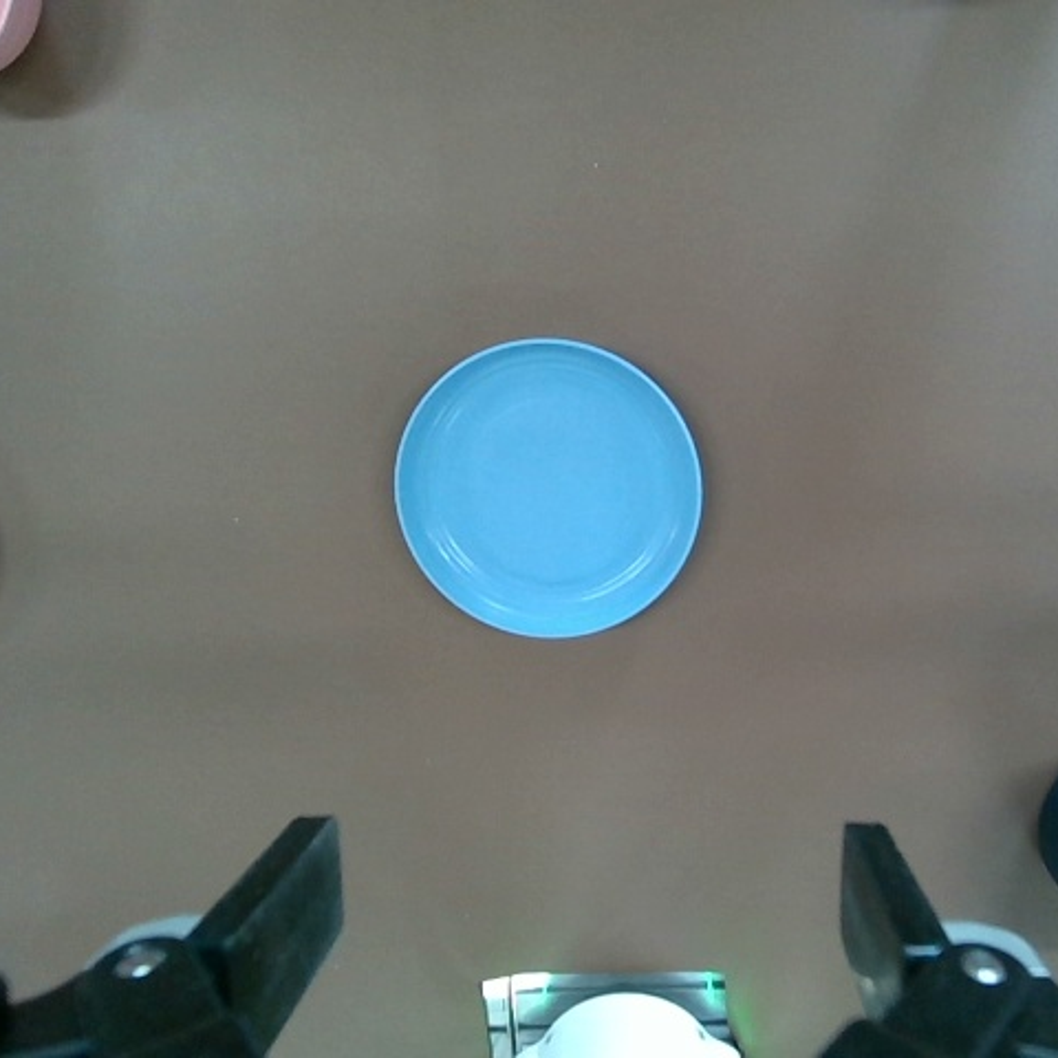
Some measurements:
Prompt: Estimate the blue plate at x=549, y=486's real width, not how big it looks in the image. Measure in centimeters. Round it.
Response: 20 centimeters

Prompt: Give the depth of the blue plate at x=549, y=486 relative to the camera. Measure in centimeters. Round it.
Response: 57 centimeters

